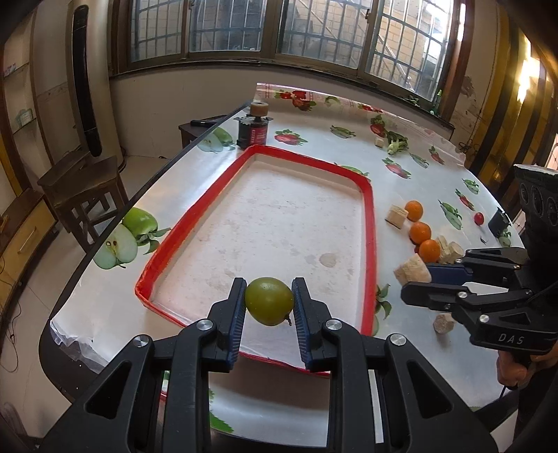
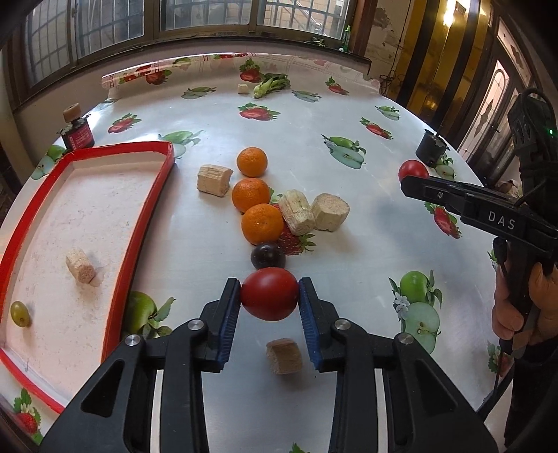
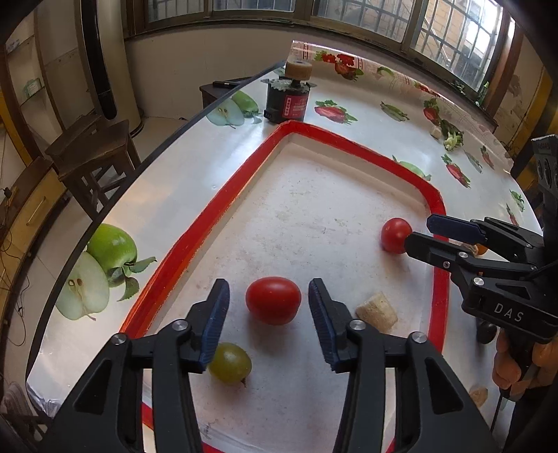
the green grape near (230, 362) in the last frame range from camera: 4.0 inches
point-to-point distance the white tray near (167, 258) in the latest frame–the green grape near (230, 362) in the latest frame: 2.9 inches
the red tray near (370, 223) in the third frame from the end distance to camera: 10.2 inches
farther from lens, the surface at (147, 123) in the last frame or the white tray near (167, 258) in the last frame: the surface at (147, 123) in the last frame
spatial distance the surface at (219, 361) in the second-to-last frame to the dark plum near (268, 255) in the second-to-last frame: 4.1 inches
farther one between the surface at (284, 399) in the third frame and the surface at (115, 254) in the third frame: the surface at (115, 254) in the third frame
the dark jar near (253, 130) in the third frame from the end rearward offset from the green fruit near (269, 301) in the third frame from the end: 10.5 inches
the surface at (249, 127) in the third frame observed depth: 10.2 inches
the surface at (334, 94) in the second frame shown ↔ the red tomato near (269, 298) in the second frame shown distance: 24.4 inches
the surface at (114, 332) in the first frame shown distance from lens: 5.7 inches
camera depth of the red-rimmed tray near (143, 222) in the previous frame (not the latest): 6.6 inches
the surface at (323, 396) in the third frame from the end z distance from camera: 5.3 inches
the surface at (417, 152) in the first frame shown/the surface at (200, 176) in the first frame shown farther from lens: the surface at (417, 152) in the first frame shown
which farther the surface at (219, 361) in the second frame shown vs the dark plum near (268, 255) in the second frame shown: the dark plum near (268, 255) in the second frame shown
